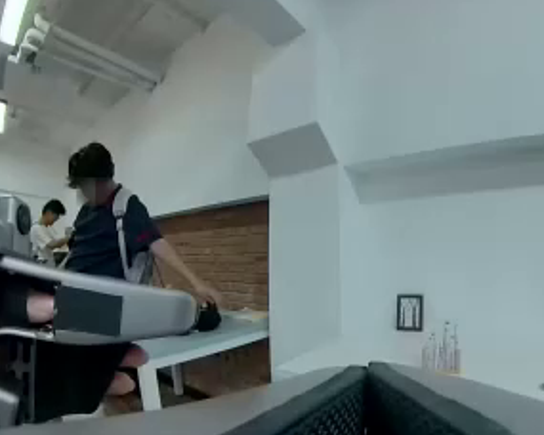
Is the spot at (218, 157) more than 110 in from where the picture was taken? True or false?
False.

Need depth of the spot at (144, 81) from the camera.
Roughly 287.1 cm from the viewpoint.

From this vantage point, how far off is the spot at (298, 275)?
Estimated at 126.5 cm.

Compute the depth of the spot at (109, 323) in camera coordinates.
The depth is 14.6 cm.

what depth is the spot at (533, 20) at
It's 69.3 cm away.

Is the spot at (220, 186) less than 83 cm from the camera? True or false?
False.

